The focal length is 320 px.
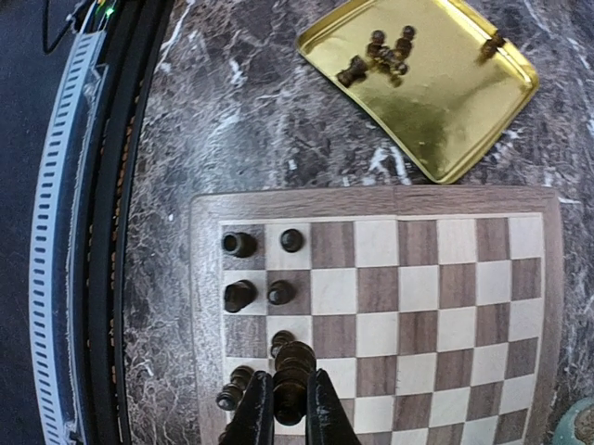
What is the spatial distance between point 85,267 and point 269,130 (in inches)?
8.09

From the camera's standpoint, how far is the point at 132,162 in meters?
0.253

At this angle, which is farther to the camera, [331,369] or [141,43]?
[141,43]

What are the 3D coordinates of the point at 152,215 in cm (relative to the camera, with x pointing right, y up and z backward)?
(-11.2, 0.7, -24.6)

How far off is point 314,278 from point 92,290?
0.198m

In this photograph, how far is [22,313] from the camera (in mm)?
245

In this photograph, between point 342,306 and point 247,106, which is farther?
point 247,106

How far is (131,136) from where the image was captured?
0.255 m

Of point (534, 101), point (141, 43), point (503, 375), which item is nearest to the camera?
point (503, 375)

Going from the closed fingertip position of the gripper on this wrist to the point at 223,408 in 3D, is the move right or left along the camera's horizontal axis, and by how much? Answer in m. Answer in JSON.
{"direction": "left", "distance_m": 0.037}

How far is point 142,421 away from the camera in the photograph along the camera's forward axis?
22.8 centimetres

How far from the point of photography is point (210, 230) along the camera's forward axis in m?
0.215

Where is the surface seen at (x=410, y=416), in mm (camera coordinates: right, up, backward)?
(87, -138, -187)

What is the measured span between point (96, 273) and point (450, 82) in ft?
1.163

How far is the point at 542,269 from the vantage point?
18.5 cm

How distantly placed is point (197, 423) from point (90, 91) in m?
0.328

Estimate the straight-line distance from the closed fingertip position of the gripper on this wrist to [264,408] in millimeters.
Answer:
25

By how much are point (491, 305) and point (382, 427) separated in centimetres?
11.7

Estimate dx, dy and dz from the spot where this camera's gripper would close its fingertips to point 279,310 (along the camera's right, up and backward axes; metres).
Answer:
(-0.006, -0.005, -0.112)

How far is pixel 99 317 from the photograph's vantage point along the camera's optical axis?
0.241 m

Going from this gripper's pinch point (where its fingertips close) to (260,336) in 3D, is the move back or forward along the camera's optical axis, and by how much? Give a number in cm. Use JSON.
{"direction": "forward", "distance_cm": 11.1}

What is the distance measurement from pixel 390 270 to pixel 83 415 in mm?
315

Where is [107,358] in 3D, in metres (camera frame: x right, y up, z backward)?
(-0.163, -0.121, -0.237)

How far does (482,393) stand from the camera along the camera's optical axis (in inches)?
7.17

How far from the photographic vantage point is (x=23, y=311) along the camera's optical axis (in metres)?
0.245

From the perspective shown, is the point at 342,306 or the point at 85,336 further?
the point at 85,336

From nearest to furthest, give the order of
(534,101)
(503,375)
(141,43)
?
1. (503,375)
2. (534,101)
3. (141,43)
